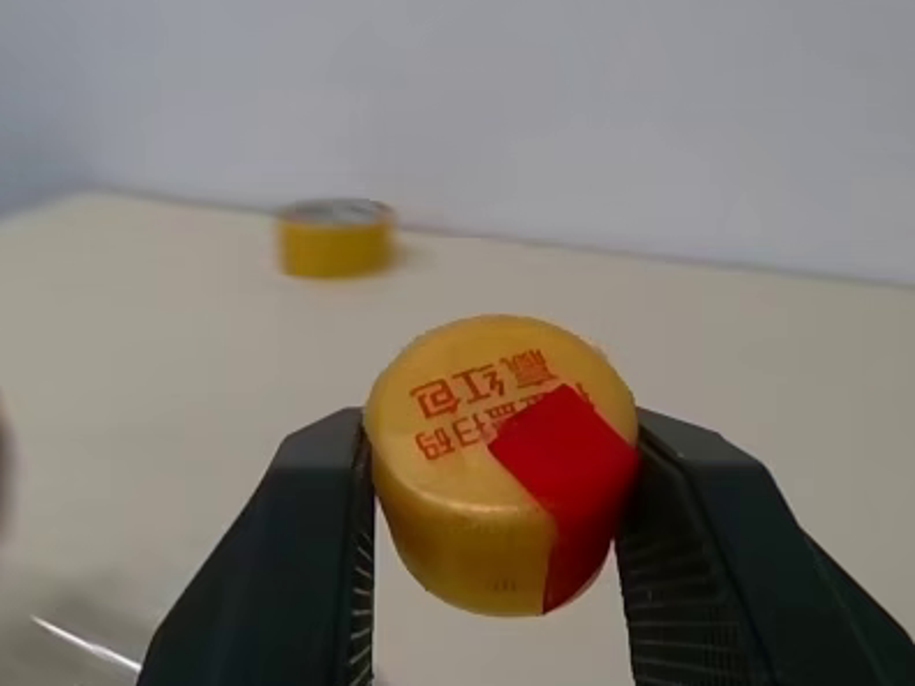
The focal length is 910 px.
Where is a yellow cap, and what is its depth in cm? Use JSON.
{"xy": [470, 532], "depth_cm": 8.3}
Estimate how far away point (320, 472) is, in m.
0.079
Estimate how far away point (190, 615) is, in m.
0.068
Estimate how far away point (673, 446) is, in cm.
8.2
